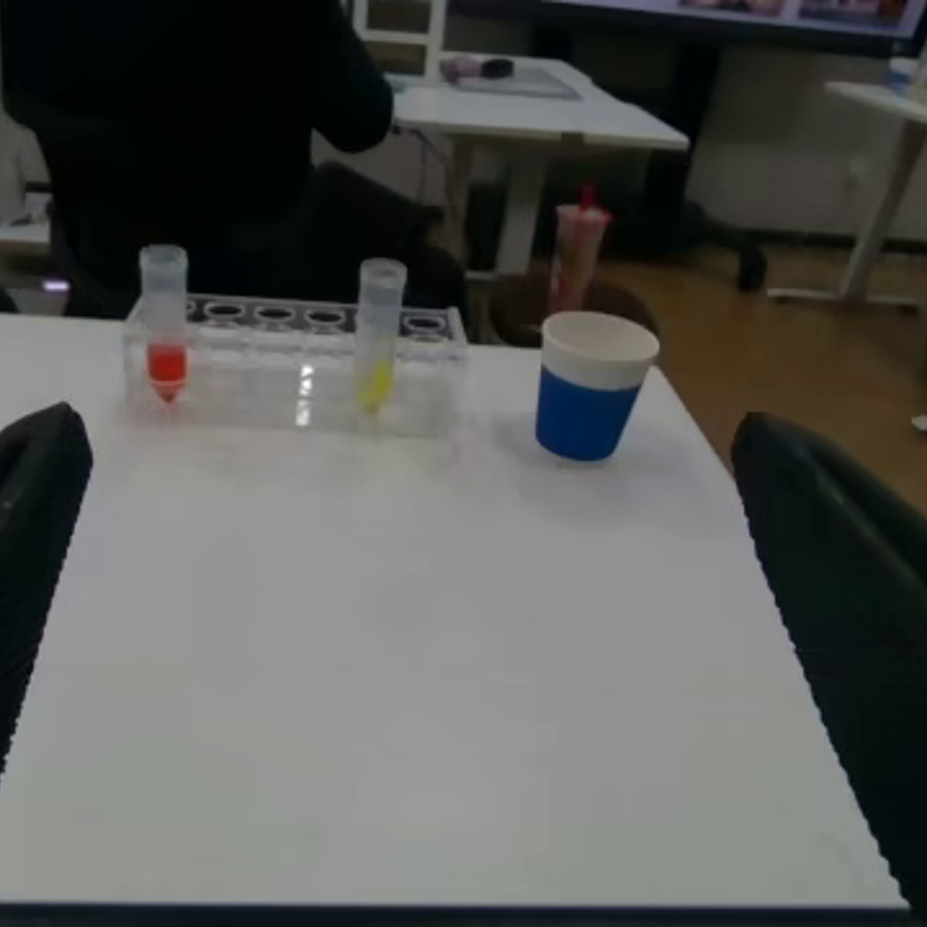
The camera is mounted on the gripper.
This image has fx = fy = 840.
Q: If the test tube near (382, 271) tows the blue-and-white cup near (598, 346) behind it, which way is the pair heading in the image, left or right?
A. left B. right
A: A
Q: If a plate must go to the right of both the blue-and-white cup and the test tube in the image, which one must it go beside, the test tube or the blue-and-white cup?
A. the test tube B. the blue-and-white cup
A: B
